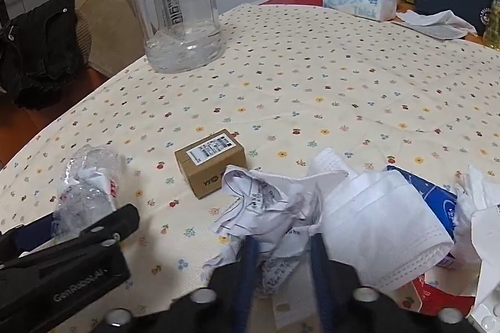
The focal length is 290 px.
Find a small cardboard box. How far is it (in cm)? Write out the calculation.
Pixel: (211, 161)
Edge pixels: (185, 176), (243, 147)
Span in pixels = √((243 − 185)² + (176 − 147)²) = 65 px
Actual span ≈ 4.6 cm
Distance = focal length × actual span ÷ span in pixels = 290 × 4.6 ÷ 65 = 20.5 cm
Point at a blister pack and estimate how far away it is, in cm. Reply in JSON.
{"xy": [493, 314], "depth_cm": 12.7}
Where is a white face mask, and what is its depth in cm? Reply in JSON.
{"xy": [383, 222], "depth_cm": 13.4}
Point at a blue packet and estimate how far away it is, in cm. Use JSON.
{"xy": [438, 198], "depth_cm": 16.5}
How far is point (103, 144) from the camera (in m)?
0.26
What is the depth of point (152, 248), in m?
0.18
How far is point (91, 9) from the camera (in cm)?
44.6
